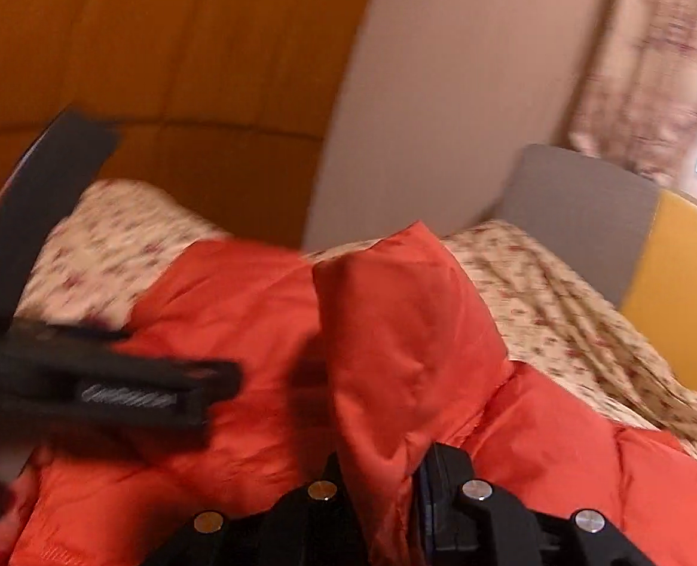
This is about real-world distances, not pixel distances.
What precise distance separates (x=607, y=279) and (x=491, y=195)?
0.567m

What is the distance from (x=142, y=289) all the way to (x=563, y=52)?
51.36 inches

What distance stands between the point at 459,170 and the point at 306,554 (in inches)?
51.07

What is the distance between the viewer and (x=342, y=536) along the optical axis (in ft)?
0.217

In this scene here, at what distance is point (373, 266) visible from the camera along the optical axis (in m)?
0.096

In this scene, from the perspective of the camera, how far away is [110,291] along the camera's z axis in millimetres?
278

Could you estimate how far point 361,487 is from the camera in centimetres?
7.3

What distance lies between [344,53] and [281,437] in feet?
5.614

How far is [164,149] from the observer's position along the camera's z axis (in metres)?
1.071

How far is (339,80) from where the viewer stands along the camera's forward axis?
4.906 ft

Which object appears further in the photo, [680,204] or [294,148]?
[294,148]

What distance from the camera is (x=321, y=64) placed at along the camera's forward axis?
4.546 feet

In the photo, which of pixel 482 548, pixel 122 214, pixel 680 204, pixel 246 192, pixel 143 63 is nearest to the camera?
pixel 482 548

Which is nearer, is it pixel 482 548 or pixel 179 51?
pixel 482 548

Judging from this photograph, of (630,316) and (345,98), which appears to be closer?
(630,316)

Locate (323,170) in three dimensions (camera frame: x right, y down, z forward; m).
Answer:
(-0.122, -0.521, 1.646)

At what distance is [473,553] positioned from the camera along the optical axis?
0.183 feet

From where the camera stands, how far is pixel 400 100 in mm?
1336

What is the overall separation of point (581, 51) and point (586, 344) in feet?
3.148

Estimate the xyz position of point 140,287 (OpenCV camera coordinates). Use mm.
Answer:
(-189, -2, 295)

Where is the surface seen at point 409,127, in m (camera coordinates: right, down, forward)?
(0.217, -0.608, 1.328)

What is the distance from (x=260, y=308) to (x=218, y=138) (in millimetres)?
1243

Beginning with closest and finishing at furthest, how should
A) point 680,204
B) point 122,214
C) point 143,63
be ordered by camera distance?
point 122,214, point 680,204, point 143,63
